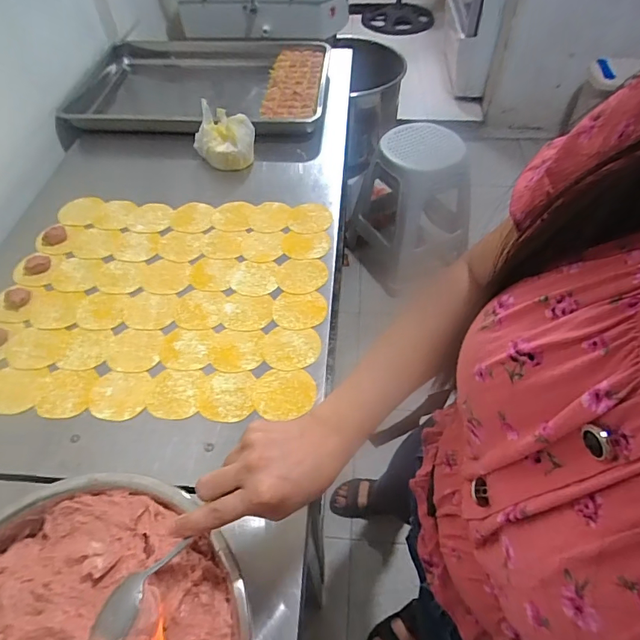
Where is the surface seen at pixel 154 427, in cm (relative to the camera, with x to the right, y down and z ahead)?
(-21.4, 14.0, 57.5)

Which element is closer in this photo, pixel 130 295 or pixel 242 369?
pixel 242 369

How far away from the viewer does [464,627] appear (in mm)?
361

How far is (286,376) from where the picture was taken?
2.014 feet

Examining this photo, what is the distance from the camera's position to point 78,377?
0.627 meters

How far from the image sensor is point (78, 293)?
71.5 cm

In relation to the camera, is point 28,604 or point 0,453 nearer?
point 28,604

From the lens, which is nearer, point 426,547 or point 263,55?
point 426,547

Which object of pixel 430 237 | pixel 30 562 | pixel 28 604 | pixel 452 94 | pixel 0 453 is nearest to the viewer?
pixel 28 604

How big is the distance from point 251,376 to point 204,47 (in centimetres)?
101.9

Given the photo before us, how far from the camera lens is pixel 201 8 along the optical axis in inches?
51.87

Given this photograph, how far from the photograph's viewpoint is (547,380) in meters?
0.221

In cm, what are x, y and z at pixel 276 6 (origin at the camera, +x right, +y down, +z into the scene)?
(-12.3, -89.5, 127.1)

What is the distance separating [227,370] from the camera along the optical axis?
624mm

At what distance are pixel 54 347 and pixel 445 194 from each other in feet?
4.118

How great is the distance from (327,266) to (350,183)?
1.084 metres

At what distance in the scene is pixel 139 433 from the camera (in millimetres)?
571

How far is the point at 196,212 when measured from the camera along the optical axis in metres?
0.831

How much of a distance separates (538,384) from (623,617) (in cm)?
9.9

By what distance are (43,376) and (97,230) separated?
0.308 metres

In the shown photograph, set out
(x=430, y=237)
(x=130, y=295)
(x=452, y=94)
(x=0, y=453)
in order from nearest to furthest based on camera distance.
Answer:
(x=0, y=453), (x=130, y=295), (x=430, y=237), (x=452, y=94)

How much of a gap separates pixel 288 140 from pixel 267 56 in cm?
40.4

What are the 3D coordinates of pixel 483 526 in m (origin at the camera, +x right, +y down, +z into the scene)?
(0.100, 0.126, 0.271)
